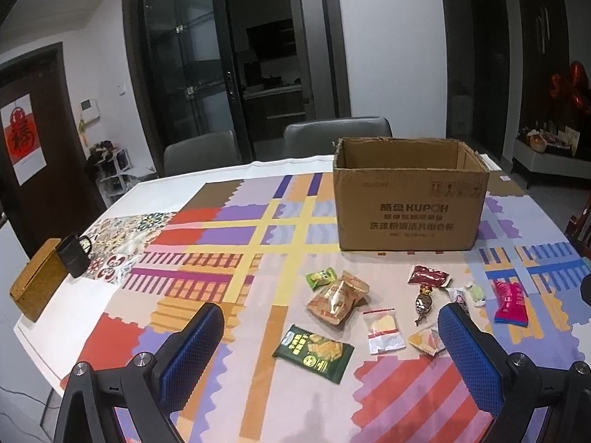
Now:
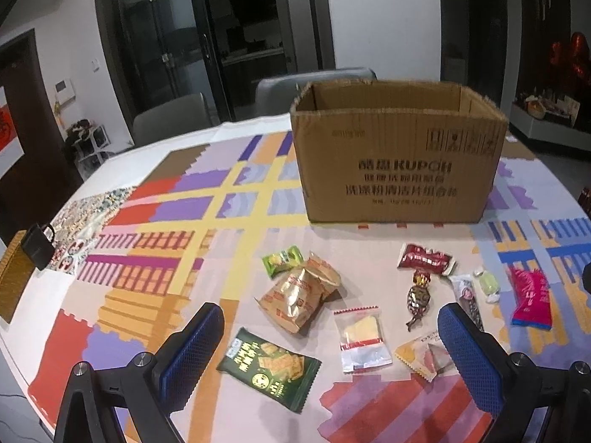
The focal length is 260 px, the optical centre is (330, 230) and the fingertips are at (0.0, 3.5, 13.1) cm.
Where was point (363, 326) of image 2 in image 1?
[384, 321]
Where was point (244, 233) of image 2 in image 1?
[287, 256]
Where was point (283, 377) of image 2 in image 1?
[327, 357]
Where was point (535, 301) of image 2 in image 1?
[512, 304]
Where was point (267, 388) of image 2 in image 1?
[314, 365]
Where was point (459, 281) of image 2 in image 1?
[454, 290]
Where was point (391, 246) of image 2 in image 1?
[403, 267]
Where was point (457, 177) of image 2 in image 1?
[452, 215]
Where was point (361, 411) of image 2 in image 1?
[384, 381]
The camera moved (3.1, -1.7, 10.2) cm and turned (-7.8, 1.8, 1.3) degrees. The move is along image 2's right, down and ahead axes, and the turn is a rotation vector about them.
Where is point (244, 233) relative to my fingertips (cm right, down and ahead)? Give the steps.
In image 1: (287, 256)
Lens distortion: too large to triangulate
Depth by eye ≈ 34.6 cm
Right of the camera ≈ -11.9 cm
Down from the camera ≈ 0.4 cm
From the fingertips = (right, down, depth) - fingertips = (-11.9, 0.4, 34.6) - (0.0, 3.5, 13.1) = (-11.9, -3.1, 21.5) cm
Between the fingers? no
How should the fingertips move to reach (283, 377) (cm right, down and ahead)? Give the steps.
In image 1: (327, 357)
Lens distortion: too large to triangulate
Depth by eye ≈ 19.7 cm
Right of the camera ≈ -4.0 cm
Down from the camera ≈ 12.7 cm
From the fingertips = (right, down, depth) - fingertips = (-4.0, 12.7, 19.7) - (0.0, 3.5, 13.1) = (-4.0, 9.2, 6.6) cm
Between the fingers? no
